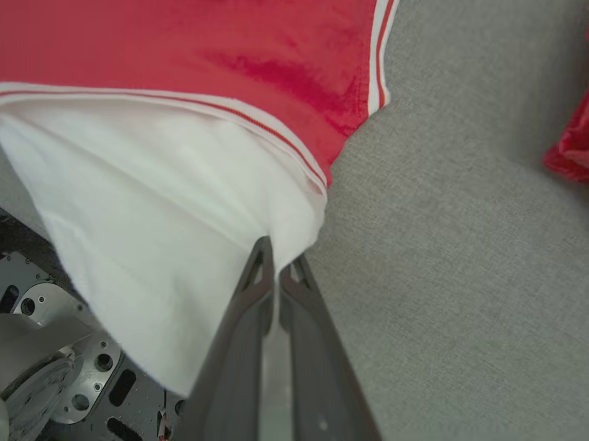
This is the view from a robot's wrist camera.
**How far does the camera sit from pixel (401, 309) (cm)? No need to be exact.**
Roughly 19 centimetres.

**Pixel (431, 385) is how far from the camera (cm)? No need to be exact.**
That's 20 centimetres.

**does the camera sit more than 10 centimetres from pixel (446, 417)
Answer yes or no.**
yes

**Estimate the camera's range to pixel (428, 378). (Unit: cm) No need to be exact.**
Roughly 20 centimetres.

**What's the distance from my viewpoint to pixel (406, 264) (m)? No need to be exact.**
I'd say 0.19 metres.

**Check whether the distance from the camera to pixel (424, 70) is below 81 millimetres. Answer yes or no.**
no

